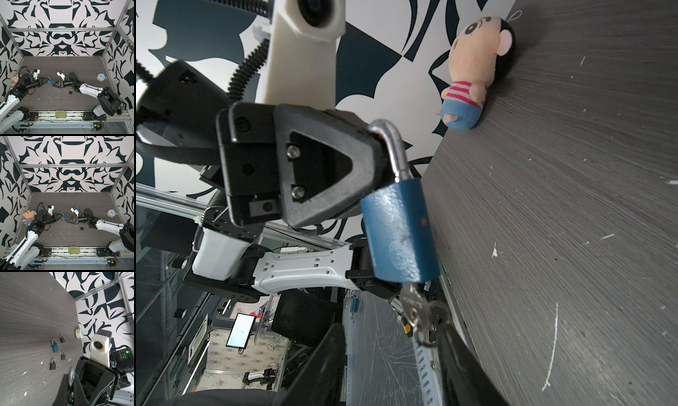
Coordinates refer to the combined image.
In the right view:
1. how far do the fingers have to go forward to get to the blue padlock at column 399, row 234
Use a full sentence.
The approach-axis offset between the TCP and the blue padlock at column 399, row 234 is 0.7 cm.
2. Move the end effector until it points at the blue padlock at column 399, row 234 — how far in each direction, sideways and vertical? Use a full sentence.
Aiming the tool tip at the blue padlock at column 399, row 234 without moving forward requires 0.3 cm to the right and 4.2 cm up.
